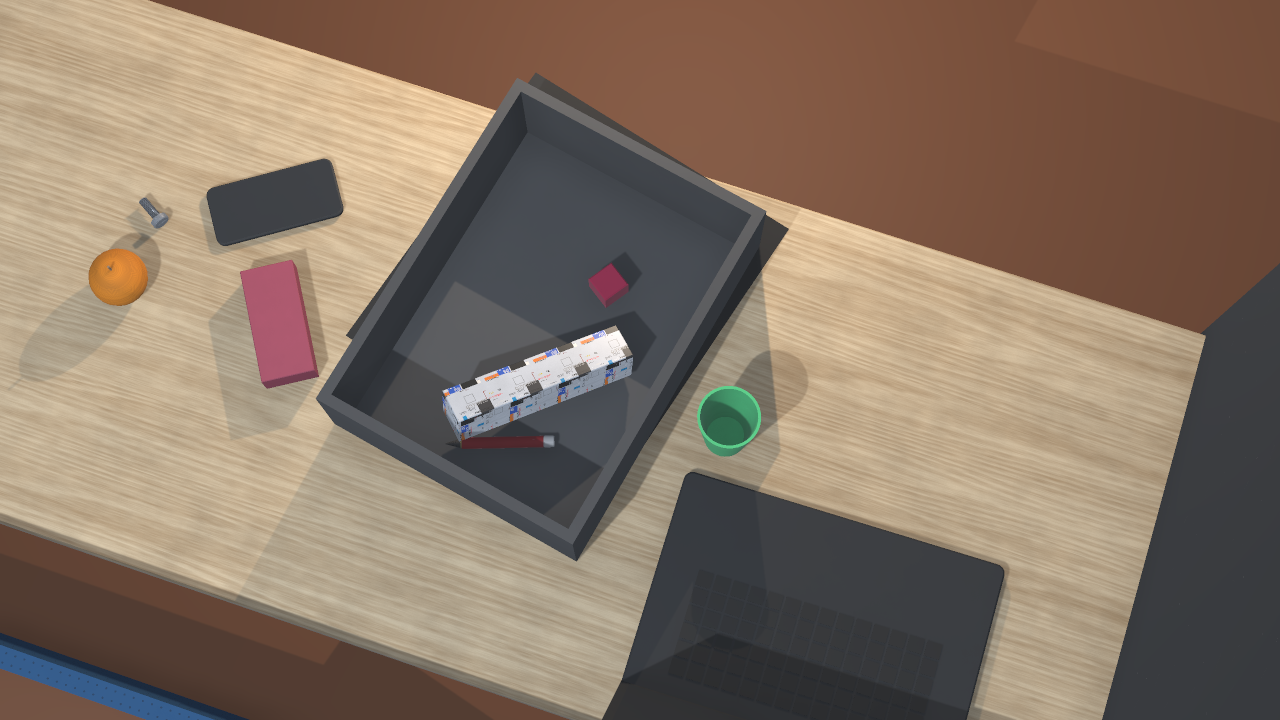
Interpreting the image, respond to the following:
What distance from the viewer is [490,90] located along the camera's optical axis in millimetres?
2731

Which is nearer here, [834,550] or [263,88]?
[834,550]

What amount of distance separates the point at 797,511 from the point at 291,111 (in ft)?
2.358

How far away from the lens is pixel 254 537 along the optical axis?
195.2 cm

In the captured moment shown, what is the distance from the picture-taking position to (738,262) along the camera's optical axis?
1.917m

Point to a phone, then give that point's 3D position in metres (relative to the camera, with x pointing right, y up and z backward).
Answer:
(274, 202), at (-0.402, 0.173, -2.035)

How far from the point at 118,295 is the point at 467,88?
88.3 cm

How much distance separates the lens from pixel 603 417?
198.0 centimetres

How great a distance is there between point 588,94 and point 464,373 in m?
0.849

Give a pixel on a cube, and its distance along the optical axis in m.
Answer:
(608, 285), 1.985 m

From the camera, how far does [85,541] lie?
1951 mm

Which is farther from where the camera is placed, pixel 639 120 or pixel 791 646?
pixel 639 120

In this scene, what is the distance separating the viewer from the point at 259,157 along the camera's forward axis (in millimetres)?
2057

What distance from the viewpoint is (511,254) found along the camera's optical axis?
2025 mm

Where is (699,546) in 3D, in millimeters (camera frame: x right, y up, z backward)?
(62, -195, -1937)

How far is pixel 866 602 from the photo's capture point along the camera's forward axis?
6.307 feet

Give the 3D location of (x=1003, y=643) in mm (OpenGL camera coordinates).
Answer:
(378, -295, -1924)

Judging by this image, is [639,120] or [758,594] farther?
[639,120]

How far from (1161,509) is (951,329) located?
0.954 feet
